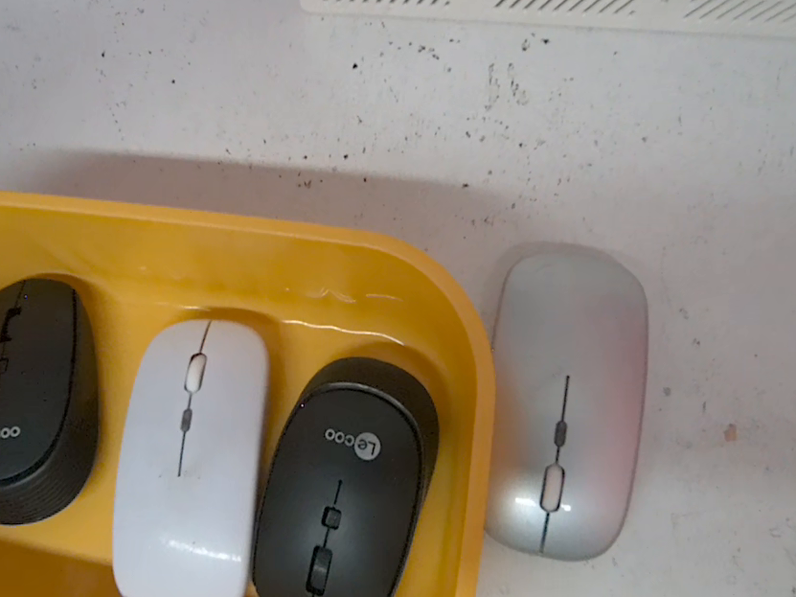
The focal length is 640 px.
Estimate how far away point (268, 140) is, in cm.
30.8
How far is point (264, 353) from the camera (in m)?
0.262
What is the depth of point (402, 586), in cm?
25.1
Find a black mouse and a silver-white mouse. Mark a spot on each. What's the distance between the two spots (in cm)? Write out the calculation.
Black mouse: at (356, 449), depth: about 23.7 cm
Silver-white mouse: at (574, 302), depth: about 25.4 cm
Offset in the image plane: about 10.0 cm
Depth offset = 25.4 - 23.7 = 1.7 cm
Total distance = sqrt(offset in the image plane^2 + depth offset^2) = sqrt(10.0^2 + 1.7^2) = 10.1 cm
